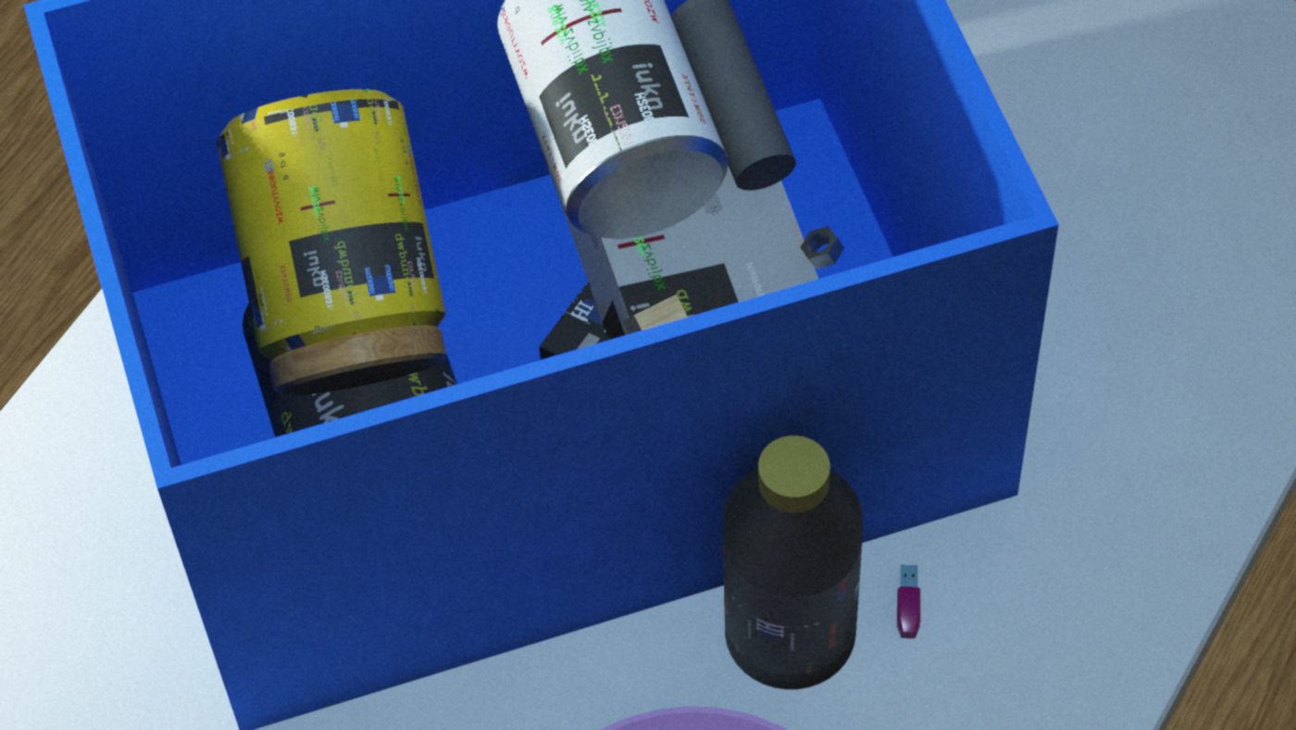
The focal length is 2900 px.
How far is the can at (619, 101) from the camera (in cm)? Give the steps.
Real size ≈ 7.3 cm
Opposite edges: (536, 132), (694, 74)
Apparent size = sqrt((694 - 536)^2 + (132 - 74)^2) = 168 px
Depth = focal length * real size / apparent size = 2900 * 7.3 / 168 = 126.0 cm
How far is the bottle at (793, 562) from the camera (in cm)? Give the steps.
Real size ≈ 5.9 cm
Opposite edges: (723, 562), (860, 562)
Apparent size = 860 - 723 = 137 px
Depth = focal length * real size / apparent size = 2900 * 5.9 / 137 = 124.9 cm
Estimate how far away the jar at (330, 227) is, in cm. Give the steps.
Real size ≈ 13.0 cm
Opposite edges: (303, 95), (363, 385)
Apparent size = sqrt((363 - 303)^2 + (385 - 95)^2) = 296 px
Depth = focal length * real size / apparent size = 2900 * 13.0 / 296 = 127.4 cm
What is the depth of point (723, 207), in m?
1.318
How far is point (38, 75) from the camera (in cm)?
269.0
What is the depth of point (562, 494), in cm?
123.7
